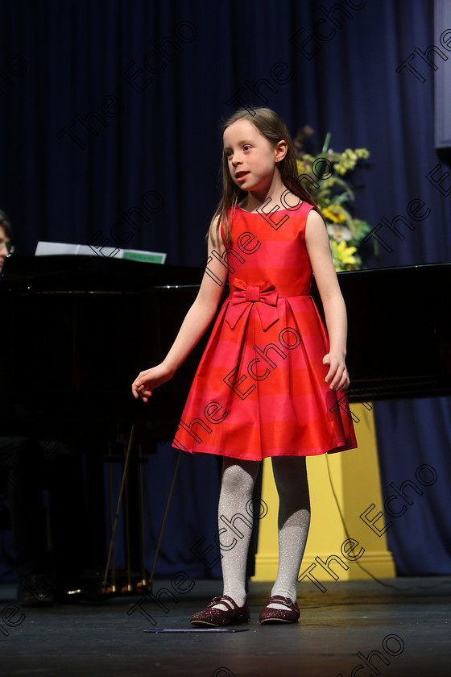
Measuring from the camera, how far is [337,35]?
27.9ft

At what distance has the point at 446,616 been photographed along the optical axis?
3.87 m

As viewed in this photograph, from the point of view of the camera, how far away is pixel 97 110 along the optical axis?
9086mm

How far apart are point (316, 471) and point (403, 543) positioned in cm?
73

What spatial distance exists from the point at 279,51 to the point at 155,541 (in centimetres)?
244

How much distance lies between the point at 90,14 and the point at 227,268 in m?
5.47

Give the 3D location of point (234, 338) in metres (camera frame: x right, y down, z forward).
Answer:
(0.02, 0.00, 3.85)

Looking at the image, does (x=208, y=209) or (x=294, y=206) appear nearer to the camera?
(x=294, y=206)

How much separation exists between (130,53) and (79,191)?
75 cm

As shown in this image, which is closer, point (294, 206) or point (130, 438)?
point (294, 206)

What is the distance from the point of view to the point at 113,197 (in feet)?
29.5

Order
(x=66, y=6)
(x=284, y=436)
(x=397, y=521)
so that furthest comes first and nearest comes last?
(x=66, y=6), (x=397, y=521), (x=284, y=436)

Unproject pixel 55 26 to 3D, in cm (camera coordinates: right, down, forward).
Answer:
(-89, -163, 934)

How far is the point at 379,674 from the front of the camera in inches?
96.0

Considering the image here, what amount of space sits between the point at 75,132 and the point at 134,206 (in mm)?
537

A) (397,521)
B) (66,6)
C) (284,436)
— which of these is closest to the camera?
(284,436)

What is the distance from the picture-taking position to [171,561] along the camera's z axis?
28.1 ft

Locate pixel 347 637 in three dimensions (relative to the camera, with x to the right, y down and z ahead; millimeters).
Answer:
(217, 532, 3170)

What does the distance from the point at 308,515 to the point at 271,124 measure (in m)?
0.88

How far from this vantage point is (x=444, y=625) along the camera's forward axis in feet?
11.5

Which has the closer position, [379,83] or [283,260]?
[283,260]

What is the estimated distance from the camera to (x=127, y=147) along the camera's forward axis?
9039mm

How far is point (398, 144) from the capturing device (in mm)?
8211
